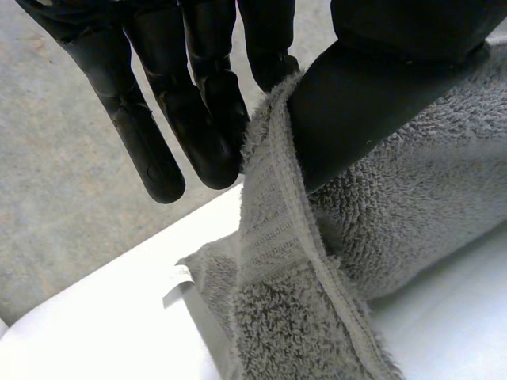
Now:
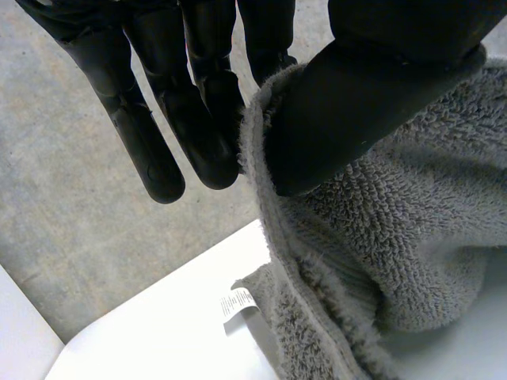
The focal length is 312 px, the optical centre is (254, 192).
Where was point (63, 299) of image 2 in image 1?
[7, 281]
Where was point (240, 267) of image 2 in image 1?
[188, 247]
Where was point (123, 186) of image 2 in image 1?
[72, 167]
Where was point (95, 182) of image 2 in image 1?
[41, 162]
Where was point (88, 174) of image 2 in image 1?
[33, 153]
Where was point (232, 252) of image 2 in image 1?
[183, 234]
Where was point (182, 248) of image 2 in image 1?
[134, 230]
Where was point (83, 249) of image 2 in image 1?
[29, 231]
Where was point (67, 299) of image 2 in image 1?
[12, 281]
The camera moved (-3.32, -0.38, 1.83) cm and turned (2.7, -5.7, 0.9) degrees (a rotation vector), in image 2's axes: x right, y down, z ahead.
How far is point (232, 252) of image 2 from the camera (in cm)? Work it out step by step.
Same point in image 1: (183, 234)
Lens distortion: small
Without the rotation = (183, 234) rotated by (-2.7, 5.7, -0.9) degrees = (215, 249)
Disparity in x = 215 - 232 = -17 px
Pixels from centre = 215 - 254 = -39 px
Depth = (focal length * move right - pixels from centre * move ahead) / disparity = (312 * (-3.32) - (-39) * 1.83) / (-17) = (-1035.84 - (-71.37)) / (-17) = -964.47 / (-17) = 56.7 cm
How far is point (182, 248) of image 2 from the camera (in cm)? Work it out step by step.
Same point in image 1: (134, 230)
Lens distortion: small
Without the rotation = (134, 230) rotated by (-2.7, 5.7, -0.9) degrees = (168, 245)
Disparity in x = 168 - 182 = -14 px
Pixels from centre = 168 - 254 = -86 px
Depth = (focal length * move right - pixels from centre * move ahead) / disparity = (312 * (-3.32) - (-86) * 1.83) / (-14) = (-1035.84 - (-157.38)) / (-14) = -878.46 / (-14) = 62.7 cm
